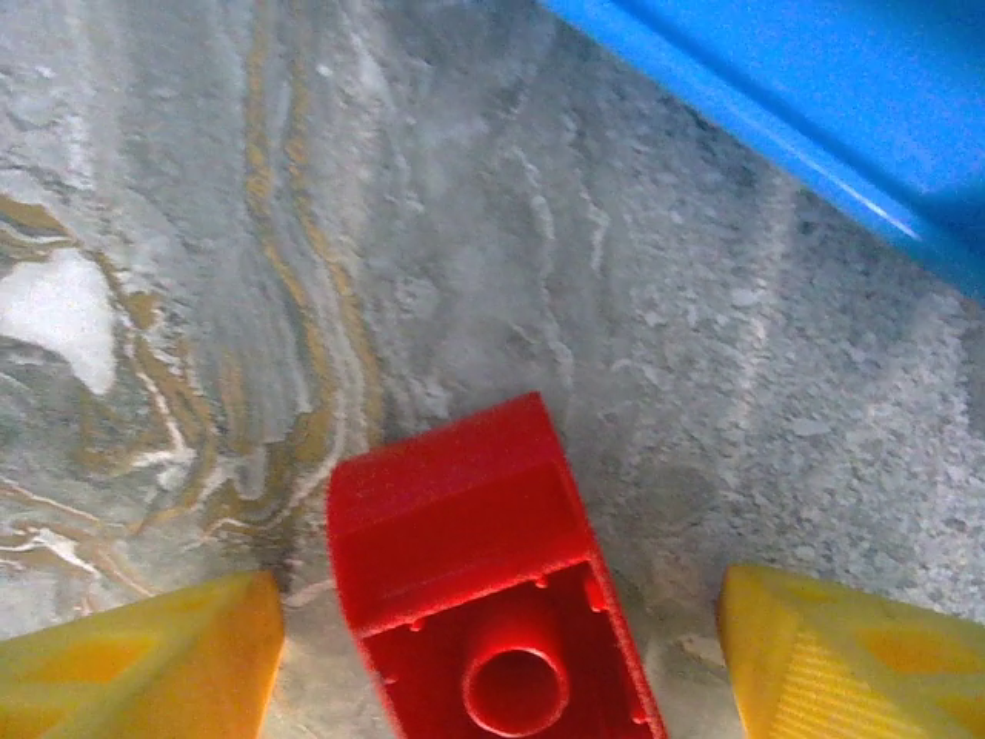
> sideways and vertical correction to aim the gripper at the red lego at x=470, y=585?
Correction is 4mm to the left and 18mm up.
